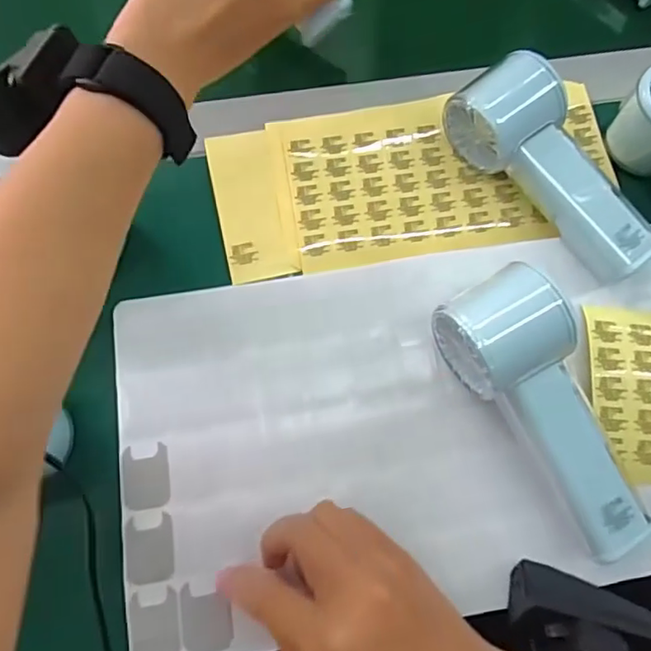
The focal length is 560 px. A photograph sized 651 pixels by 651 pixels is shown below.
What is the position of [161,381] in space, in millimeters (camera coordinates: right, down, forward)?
(-96, 32, 340)

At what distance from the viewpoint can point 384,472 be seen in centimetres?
33.2

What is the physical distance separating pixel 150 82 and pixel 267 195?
115 millimetres

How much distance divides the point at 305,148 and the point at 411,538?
24.9 cm

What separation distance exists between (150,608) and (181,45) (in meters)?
0.294

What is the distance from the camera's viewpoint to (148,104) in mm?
266

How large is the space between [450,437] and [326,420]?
0.072 meters

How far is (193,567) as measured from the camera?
0.324 m

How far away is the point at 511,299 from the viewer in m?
0.289

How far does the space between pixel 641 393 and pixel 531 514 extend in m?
0.096

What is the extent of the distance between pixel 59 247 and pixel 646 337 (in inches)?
12.56

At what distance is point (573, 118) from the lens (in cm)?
37.7

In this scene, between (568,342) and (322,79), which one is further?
(322,79)

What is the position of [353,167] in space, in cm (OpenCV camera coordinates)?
(1.9, -10.7, 36.8)

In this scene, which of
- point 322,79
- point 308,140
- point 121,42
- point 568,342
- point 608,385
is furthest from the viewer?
point 322,79

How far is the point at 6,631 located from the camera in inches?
7.78

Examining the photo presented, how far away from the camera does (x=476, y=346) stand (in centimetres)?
28.0

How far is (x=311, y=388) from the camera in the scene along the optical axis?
1.122 ft

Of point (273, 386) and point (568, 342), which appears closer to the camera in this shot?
point (568, 342)

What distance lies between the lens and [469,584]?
31.5cm

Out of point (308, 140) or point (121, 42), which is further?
point (308, 140)

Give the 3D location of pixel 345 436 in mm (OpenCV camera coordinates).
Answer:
(12, 64, 336)

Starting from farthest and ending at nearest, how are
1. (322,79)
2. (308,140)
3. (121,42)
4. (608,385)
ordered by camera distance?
(322,79) → (308,140) → (608,385) → (121,42)
